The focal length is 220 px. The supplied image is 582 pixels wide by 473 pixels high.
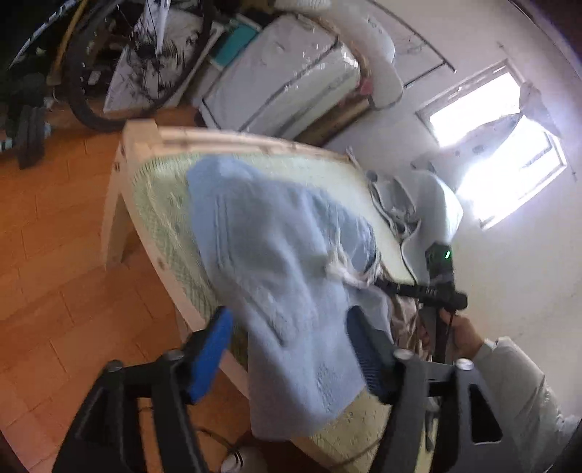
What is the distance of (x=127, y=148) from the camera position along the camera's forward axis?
0.192m

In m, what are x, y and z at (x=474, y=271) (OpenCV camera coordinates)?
(1.383, 0.143, 1.226)

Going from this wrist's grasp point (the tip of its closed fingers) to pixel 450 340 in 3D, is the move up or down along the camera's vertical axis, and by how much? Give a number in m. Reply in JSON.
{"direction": "down", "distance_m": 0.107}

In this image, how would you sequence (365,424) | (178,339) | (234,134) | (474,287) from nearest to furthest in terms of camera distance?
(365,424), (234,134), (178,339), (474,287)

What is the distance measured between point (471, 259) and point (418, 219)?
0.698 m

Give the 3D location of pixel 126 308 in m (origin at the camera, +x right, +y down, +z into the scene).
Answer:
(-0.383, 0.134, 0.420)

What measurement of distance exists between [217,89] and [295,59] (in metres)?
0.415

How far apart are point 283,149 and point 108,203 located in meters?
0.381

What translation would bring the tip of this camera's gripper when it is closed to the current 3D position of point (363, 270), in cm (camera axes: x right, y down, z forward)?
(10.4, -0.9, 15.9)

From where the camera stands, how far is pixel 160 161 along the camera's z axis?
0.210 m

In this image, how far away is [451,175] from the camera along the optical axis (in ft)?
3.486

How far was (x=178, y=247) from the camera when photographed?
0.189 meters

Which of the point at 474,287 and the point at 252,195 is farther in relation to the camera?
the point at 474,287

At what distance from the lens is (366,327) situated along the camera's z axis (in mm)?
91

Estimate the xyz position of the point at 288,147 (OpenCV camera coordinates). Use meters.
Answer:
(0.002, -0.257, 0.510)

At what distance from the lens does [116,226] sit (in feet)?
1.052

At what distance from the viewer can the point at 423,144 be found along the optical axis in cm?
115.9

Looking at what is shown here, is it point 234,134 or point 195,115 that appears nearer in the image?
point 234,134

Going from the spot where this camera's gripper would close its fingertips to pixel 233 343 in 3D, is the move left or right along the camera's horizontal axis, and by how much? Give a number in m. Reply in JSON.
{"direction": "left", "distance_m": 0.047}

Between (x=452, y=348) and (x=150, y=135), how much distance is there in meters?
0.537

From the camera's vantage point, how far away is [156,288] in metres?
0.505

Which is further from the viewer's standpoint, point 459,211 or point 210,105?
point 459,211

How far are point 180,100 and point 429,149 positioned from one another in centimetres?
152.3

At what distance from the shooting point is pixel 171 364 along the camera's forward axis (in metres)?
0.067

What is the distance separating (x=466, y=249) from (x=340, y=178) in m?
1.241

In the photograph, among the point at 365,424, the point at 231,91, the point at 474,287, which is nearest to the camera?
the point at 365,424

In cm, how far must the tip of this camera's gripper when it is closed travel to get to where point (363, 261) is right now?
18.8
